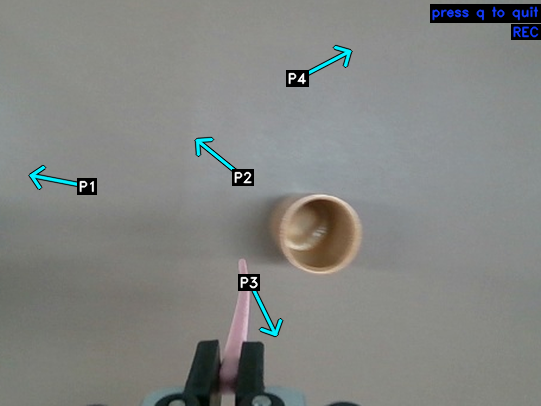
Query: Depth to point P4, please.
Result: 56.2 centimeters
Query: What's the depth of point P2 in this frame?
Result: 55.5 centimeters
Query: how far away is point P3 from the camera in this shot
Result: 57.8 centimeters
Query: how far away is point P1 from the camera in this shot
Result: 54.2 centimeters
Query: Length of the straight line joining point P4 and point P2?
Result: 21.5 centimeters
